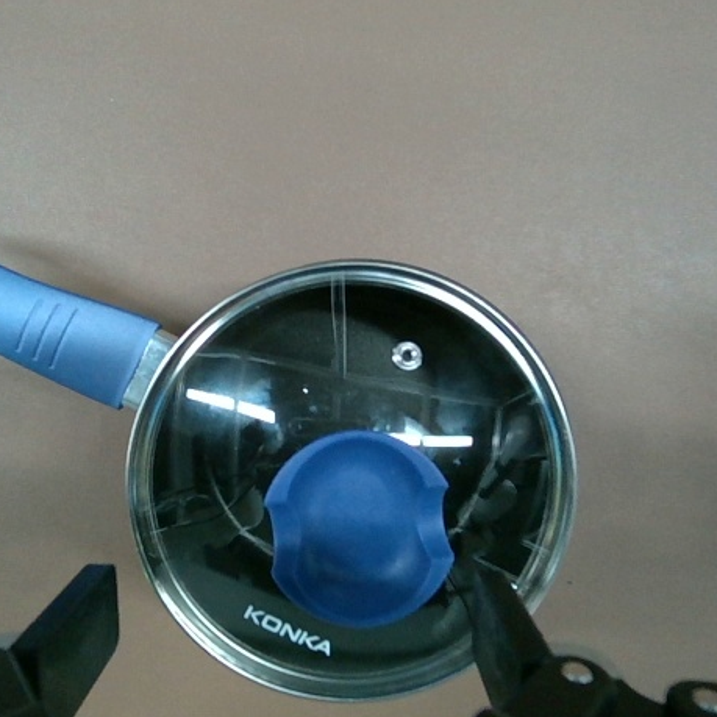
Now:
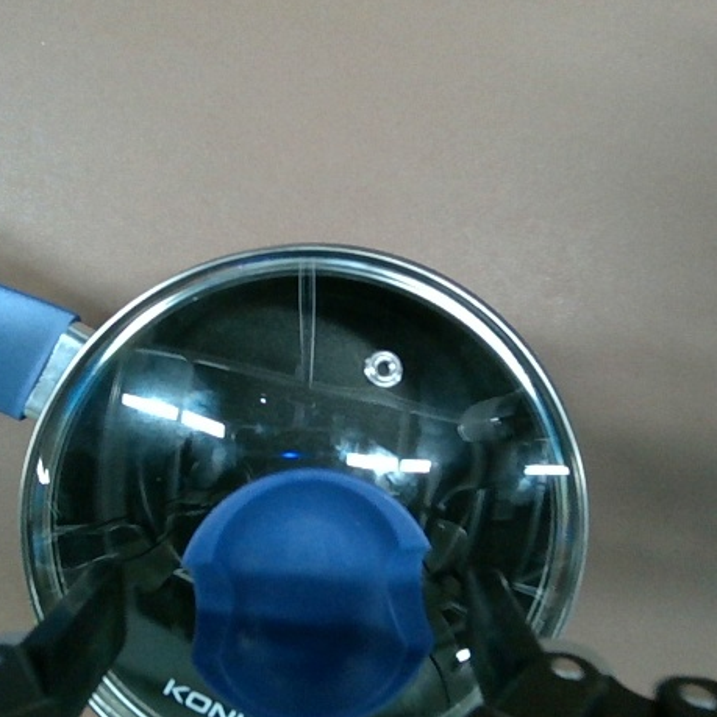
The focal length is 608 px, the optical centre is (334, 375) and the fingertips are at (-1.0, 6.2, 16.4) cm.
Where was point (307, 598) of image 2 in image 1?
[356, 525]
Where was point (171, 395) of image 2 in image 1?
[229, 389]
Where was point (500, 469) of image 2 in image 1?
[505, 437]
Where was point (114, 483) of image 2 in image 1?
[186, 462]
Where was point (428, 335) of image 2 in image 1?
[442, 327]
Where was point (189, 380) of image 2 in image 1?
[243, 375]
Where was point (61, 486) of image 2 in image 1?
[154, 461]
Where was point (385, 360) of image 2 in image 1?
[408, 348]
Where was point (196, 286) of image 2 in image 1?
[255, 299]
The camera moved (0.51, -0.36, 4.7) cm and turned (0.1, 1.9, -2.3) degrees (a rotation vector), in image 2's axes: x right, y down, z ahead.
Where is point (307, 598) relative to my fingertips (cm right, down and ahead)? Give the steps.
Same point in image 1: (356, 525)
Lens distortion: small
With the camera's turn undone = (356, 525) rotated by (-0.1, -1.9, 2.3) degrees = (330, 526)
Disparity in y = 526 − 598 = -72 px
Pixels from centre = 526 − 375 = 151 px
Depth = (focal length × move down − pixels from centre × move ahead) / disparity = (608 × (-0.36) − 151 × 4.7) / (-72) = (-218.88 − 709.7) / (-72) = -928.58 / (-72) = 12.9 cm
Right of the camera = (x − centre x) × depth / focal length = (307 − 334) × 12.9 / 608 = -0.6 cm
Down from the camera = (y − centre y) × depth / focal length = (598 − 375) × 12.9 / 608 = 4.7 cm
Offset = (right, down, depth) − fingertips = (-0.6, 4.7, 12.9) − (-1.0, 6.2, 16.4) = (0.4, -1.5, -3.5) cm
Between the fingers? maybe
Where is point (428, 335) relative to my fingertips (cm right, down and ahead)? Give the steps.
Same point in image 1: (442, 327)
Lens distortion: small
With the camera's turn undone = (442, 327) rotated by (-0.1, -1.9, 2.3) degrees = (423, 332)
Disparity in x = 423 − 428 = -5 px, too small to triangulate
Estimated depth ≈ 17.7 cm
Right of the camera = (x − centre x) × depth / focal length = (428 − 334) × 17.7 / 608 = 2.7 cm
Down from the camera = (y − centre y) × depth / focal length = (335 − 375) × 17.7 / 608 = -1.2 cm
Offset = (right, down, depth) − fingertips = (2.7, -1.2, 17.7) − (-1.0, 6.2, 16.4) = (3.7, -7.4, 1.3) cm
Between the fingers? no
